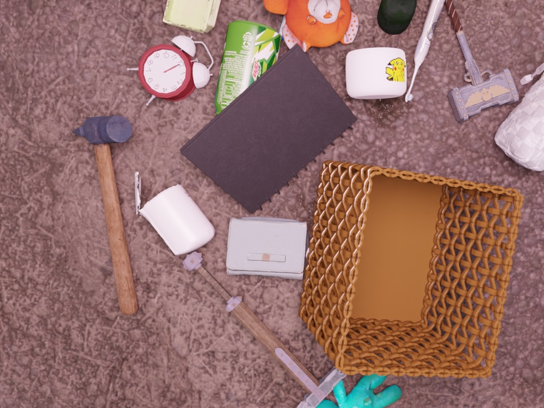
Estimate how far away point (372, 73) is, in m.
0.80
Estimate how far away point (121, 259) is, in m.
0.83
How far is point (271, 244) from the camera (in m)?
0.84
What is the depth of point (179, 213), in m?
0.80
